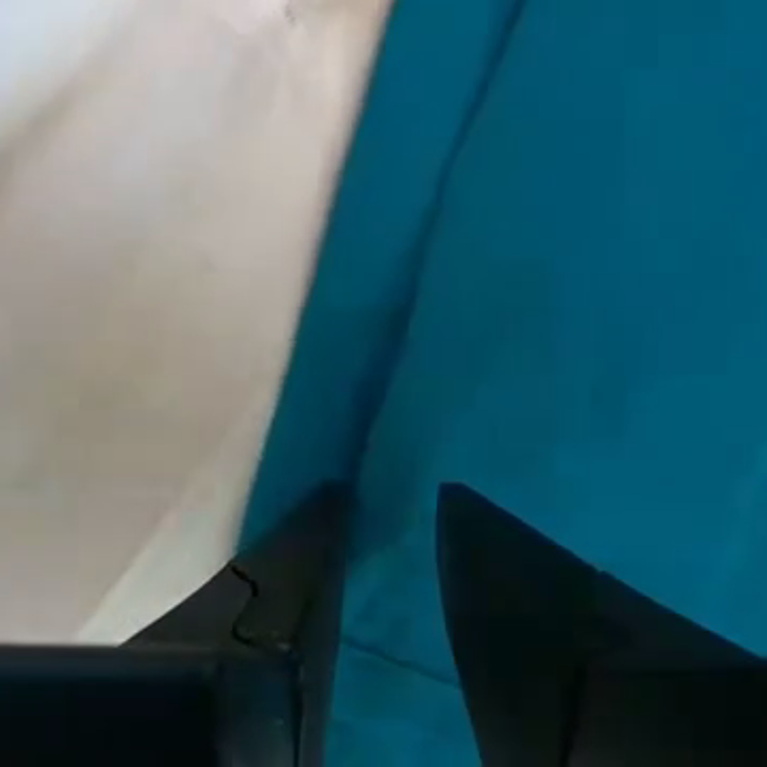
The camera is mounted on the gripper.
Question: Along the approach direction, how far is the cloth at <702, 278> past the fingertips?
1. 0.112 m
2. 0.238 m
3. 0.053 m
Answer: 3. 0.053 m

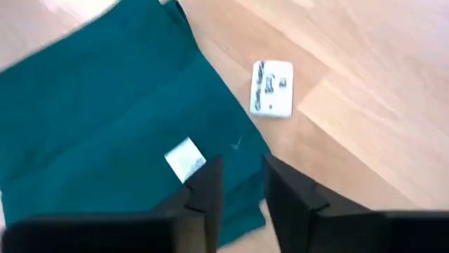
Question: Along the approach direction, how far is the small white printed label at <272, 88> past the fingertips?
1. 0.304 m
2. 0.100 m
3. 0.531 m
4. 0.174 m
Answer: 2. 0.100 m

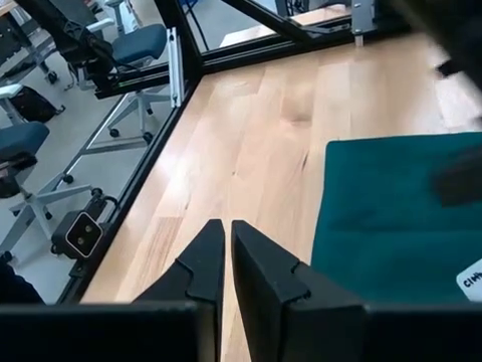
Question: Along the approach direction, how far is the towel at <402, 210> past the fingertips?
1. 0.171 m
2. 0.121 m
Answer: 1. 0.171 m

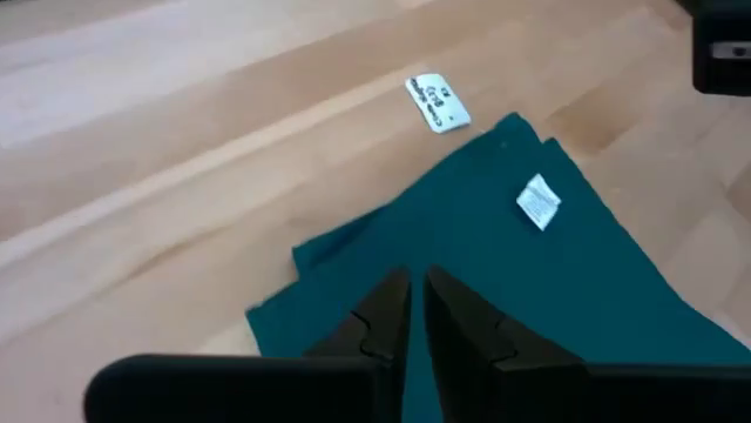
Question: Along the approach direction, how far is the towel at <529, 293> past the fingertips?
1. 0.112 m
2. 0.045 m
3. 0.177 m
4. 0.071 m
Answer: 1. 0.112 m

